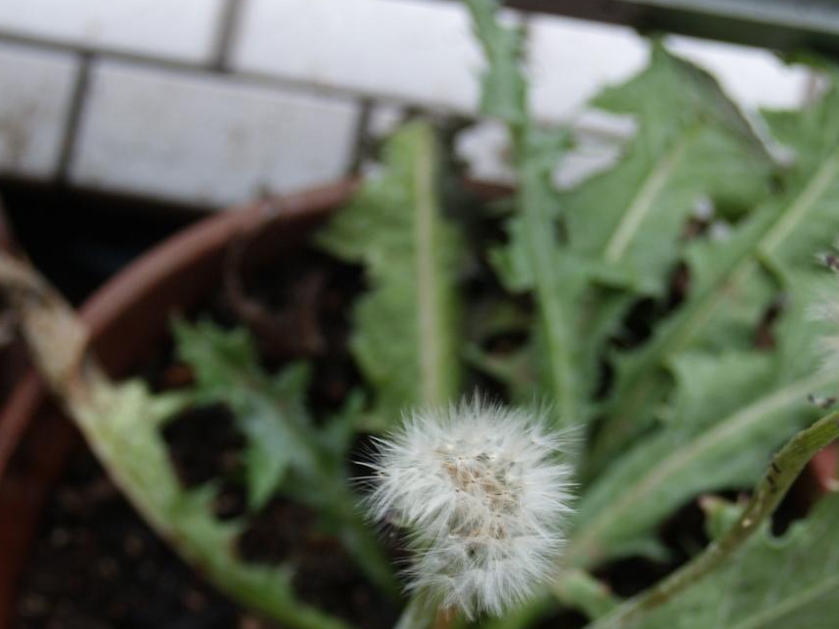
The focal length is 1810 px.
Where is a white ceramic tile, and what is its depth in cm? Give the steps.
Pixel: (206, 137)
Edge pixels: (80, 131), (352, 144)
Size in the image = sqrt((352 - 80)^2 + (144 - 131)^2) = 272 px
Actual size: about 8.5 cm
Distance = focal length * actual size / size in the image = 1810 * 8.5 / 272 = 56.6 cm
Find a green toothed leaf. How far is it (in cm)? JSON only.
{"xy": [769, 607], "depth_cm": 40.0}
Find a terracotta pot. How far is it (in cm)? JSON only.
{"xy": [121, 348], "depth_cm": 48.1}
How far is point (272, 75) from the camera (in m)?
0.57
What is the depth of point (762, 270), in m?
0.44
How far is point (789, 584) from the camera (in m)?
0.40
